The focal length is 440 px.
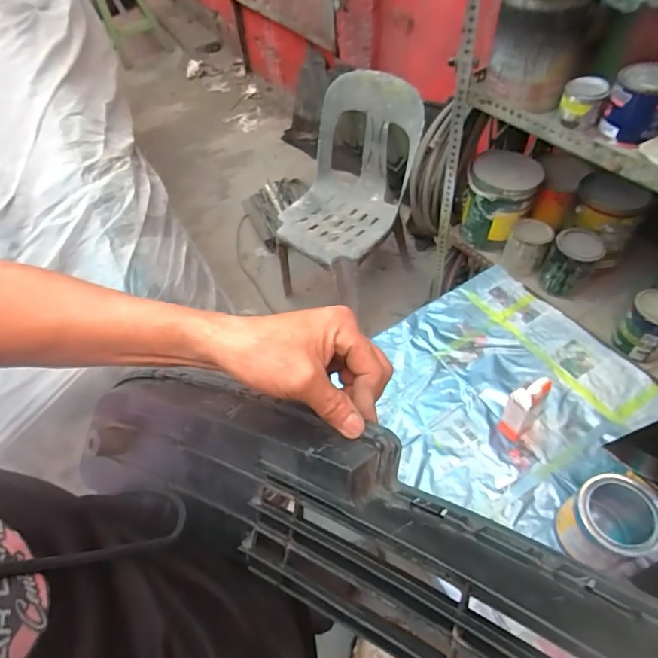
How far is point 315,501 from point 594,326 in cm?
92.6

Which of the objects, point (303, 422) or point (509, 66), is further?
point (509, 66)

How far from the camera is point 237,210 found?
6.996ft

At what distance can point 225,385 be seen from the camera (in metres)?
0.405

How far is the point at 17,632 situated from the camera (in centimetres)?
18.1

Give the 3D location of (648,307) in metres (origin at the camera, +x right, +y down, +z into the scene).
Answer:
(0.631, -0.042, 0.870)

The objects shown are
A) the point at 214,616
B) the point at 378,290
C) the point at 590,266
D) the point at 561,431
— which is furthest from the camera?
the point at 378,290

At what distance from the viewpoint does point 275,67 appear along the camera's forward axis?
2.459 metres

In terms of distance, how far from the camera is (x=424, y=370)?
0.885 m

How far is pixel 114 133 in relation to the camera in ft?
4.192

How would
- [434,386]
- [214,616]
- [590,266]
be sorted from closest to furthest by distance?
[214,616]
[434,386]
[590,266]

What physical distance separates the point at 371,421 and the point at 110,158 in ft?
3.594

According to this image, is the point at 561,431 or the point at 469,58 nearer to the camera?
the point at 561,431

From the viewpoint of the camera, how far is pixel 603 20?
82.1 centimetres

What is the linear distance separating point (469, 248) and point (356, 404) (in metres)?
0.973

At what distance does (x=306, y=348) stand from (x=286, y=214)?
1.330 m

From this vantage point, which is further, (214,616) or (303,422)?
(303,422)

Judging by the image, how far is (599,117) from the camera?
78.8 centimetres

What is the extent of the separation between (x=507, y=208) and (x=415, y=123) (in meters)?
0.414

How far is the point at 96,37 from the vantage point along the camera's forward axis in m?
1.448

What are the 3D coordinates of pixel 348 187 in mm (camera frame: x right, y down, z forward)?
(73, -516, 1611)

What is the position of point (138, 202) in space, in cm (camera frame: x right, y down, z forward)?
(-46.0, -30.7, 106.7)

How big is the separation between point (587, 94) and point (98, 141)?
1.107 meters
